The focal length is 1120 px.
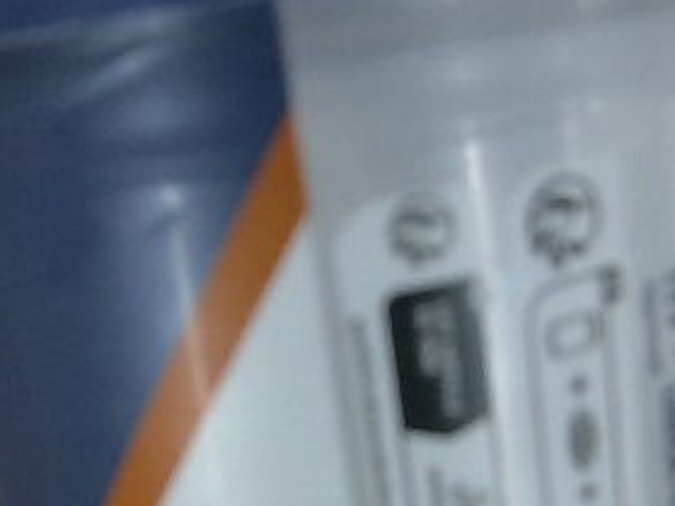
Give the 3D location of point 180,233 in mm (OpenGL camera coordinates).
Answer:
(-10, 1, -72)

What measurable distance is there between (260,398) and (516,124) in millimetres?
24

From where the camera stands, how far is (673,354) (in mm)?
78

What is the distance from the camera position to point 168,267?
7.2 cm

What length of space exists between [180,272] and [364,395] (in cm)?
1.4

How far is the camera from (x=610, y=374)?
2.97 inches

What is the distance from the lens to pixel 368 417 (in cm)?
7.2

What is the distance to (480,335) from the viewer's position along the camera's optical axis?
0.237ft

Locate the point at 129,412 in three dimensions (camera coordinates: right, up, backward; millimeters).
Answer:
(-14, -11, -76)

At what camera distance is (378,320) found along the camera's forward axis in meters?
0.071

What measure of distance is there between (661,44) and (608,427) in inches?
1.01

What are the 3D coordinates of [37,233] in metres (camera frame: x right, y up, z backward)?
(-0.020, 0.001, -0.076)

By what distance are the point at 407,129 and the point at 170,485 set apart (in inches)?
1.13

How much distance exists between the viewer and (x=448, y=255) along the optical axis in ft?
0.233

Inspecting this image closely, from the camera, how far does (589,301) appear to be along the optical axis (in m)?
0.074

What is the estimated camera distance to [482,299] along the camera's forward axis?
0.072 metres
